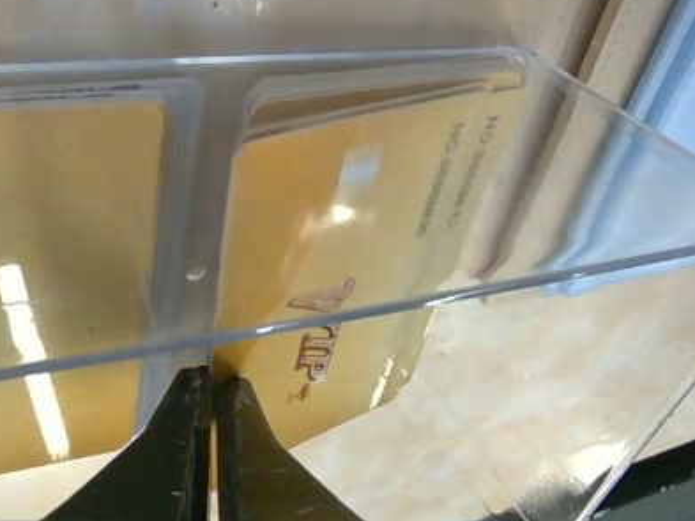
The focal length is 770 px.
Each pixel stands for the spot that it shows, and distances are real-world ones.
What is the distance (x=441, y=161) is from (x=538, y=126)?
0.027 meters

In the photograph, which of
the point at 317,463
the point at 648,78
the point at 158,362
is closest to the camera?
the point at 158,362

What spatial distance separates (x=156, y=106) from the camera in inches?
4.88

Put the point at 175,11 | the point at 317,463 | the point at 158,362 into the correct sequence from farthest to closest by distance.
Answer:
the point at 317,463
the point at 158,362
the point at 175,11

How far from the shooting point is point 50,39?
0.111 metres

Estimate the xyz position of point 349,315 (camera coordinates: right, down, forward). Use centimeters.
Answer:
(0.0, 1.1, 16.1)

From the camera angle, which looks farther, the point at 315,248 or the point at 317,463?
the point at 317,463

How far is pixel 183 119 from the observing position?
12.8 centimetres

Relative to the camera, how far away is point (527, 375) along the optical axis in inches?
9.93

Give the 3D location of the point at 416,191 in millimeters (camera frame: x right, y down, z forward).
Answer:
(13, -14, 159)

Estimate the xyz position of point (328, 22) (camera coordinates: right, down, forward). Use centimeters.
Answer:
(-0.4, -4.1, 13.4)

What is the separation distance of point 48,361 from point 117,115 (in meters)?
0.049

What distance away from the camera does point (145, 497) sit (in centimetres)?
8.2

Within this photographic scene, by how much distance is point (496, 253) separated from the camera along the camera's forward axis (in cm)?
19.8

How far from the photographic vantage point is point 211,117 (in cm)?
13.1

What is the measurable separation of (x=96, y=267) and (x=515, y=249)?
0.108 meters

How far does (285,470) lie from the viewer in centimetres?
9.5

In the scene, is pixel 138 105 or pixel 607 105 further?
pixel 607 105

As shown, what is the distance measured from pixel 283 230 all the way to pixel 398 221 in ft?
0.085

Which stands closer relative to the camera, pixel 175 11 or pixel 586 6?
pixel 175 11

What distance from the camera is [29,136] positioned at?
11.4 cm

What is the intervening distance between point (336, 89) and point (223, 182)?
1.04 inches
